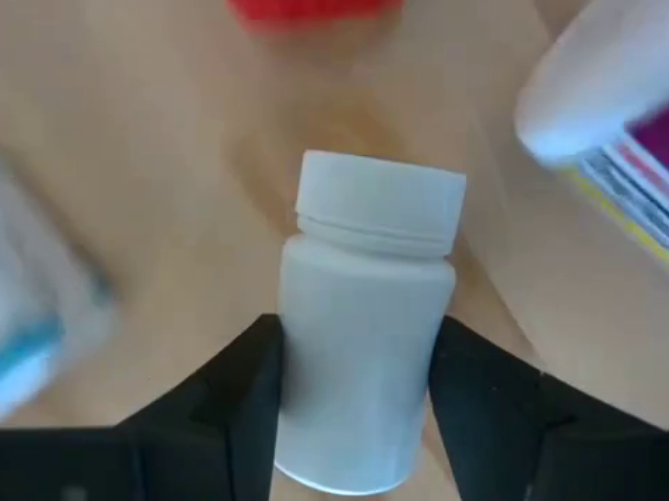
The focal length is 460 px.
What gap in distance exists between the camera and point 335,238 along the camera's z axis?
3.47 inches

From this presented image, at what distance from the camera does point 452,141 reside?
12.8cm

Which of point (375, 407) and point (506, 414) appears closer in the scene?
point (506, 414)

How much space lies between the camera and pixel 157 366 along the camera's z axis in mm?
146

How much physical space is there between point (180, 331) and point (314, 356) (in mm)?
69

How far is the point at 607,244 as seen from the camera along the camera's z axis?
0.131 meters

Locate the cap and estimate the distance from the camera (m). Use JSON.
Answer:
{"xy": [382, 201], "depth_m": 0.085}

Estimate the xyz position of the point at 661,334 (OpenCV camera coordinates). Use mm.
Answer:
(95, 24, 136)

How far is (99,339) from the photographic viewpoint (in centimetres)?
14.5

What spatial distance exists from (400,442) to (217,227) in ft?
0.260

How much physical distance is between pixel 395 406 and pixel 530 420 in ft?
0.108

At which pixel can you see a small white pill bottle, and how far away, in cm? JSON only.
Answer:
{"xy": [368, 301], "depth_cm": 8.6}

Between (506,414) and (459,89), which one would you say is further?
(459,89)

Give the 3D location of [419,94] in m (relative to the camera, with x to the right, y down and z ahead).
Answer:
(0.023, -0.042, 0.126)

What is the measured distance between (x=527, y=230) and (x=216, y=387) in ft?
0.328

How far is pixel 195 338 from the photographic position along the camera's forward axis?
0.143 metres

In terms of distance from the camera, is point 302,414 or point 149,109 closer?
point 302,414

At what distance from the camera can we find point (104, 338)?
145 mm

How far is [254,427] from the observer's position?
7.3 centimetres
